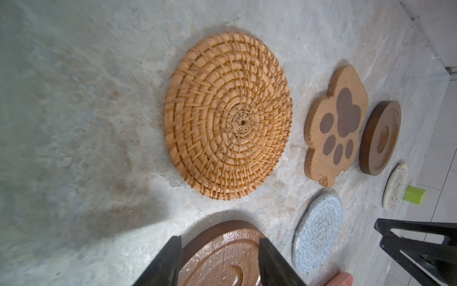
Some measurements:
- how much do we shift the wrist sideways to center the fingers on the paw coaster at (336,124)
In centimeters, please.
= right 13.2
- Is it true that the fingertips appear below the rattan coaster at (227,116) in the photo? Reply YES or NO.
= YES
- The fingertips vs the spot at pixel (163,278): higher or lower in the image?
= higher
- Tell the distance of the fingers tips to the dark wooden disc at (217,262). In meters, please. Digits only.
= 0.047
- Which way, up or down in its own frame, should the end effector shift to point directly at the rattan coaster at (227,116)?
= up
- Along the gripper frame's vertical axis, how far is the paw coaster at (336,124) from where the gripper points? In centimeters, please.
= up 3.4
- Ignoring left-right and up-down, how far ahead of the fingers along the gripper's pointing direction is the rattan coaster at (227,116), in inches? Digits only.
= 1.8
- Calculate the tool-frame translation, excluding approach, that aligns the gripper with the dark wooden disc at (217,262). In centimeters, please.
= left 0.2 and down 4.4
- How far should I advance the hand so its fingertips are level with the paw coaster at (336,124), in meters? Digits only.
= 0.110
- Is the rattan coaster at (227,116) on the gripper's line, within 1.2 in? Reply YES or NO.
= NO
